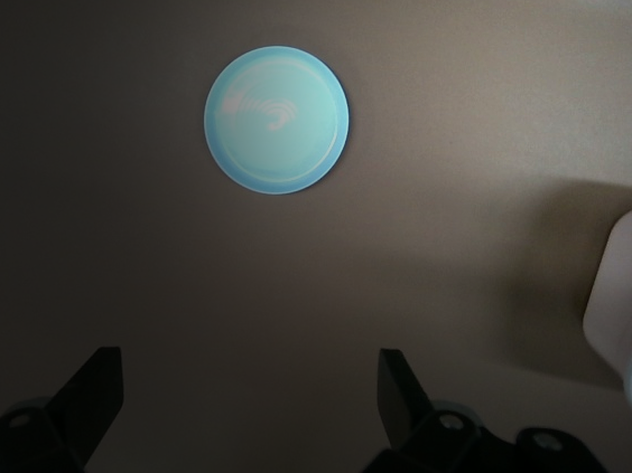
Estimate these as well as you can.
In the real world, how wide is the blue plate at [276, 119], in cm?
18.8 cm.
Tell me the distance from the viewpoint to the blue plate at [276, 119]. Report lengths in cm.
56.2 cm.
